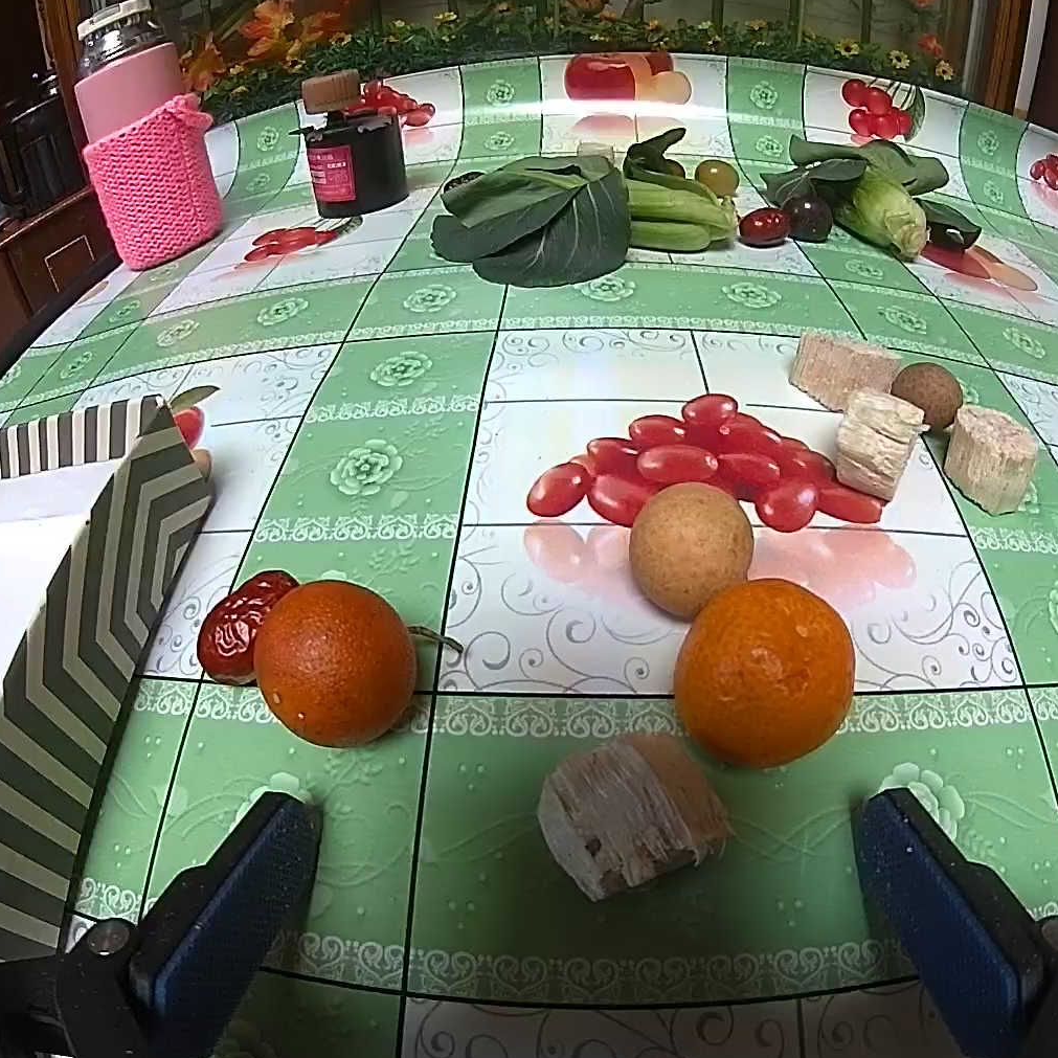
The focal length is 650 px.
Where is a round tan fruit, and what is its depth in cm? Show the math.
Pixel: (691, 550)
Edges: (636, 584), (741, 506)
Apparent size = √((741 − 636)² + (584 − 506)²) = 131 px
Actual size ≈ 2.7 cm
Depth = focal length × actual size / apparent size = 650 × 2.7 / 131 = 13.4 cm
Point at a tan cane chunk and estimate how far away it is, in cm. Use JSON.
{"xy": [633, 831], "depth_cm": 9.1}
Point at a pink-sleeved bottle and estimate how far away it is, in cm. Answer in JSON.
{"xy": [152, 177], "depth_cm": 24.9}
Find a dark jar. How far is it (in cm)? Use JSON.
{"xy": [353, 166], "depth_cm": 27.9}
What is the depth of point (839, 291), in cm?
23.7
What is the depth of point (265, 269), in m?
0.27
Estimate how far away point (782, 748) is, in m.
0.10
